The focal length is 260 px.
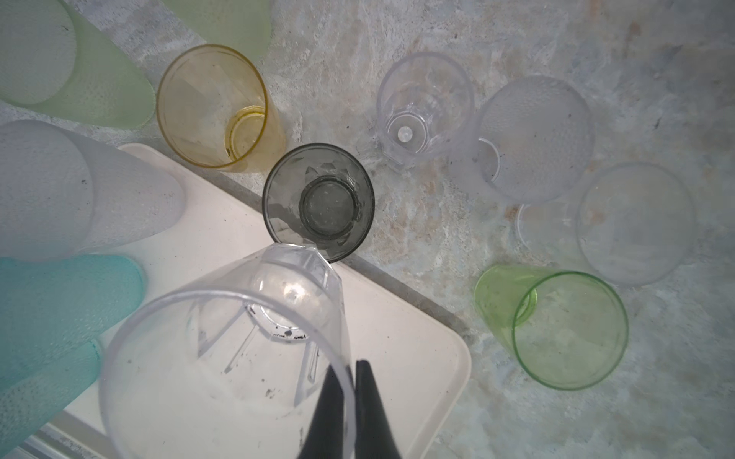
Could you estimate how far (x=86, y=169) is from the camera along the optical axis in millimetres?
149

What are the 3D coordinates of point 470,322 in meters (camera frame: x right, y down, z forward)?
(0.117, 0.084, 0.247)

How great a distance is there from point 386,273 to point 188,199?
0.20m

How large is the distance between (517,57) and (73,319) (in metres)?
0.41

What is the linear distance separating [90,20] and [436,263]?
39.5 centimetres

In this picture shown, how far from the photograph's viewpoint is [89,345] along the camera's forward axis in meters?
0.25

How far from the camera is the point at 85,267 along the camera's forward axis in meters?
0.20

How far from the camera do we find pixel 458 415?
0.25 meters

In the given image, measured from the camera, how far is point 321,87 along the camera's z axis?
0.792 ft

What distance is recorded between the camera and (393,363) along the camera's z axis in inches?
9.74

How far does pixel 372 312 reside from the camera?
9.68 inches

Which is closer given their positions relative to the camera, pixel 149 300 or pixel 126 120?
pixel 126 120

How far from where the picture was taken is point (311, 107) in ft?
0.80

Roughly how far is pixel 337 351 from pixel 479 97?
0.25m

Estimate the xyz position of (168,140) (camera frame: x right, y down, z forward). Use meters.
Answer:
(-0.117, -0.054, 0.168)

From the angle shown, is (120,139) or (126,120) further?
(120,139)
